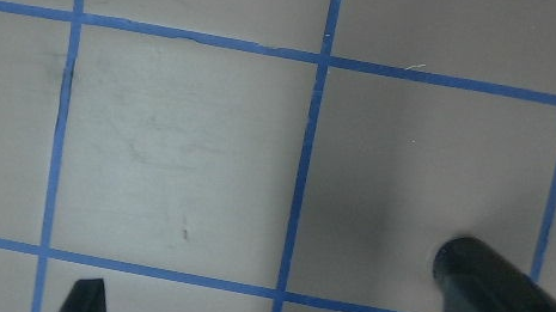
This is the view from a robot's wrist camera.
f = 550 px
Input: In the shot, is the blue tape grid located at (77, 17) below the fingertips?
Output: no
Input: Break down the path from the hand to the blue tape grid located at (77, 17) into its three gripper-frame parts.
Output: left: 6.4 inches, up: 3.5 inches and forward: 15.6 inches
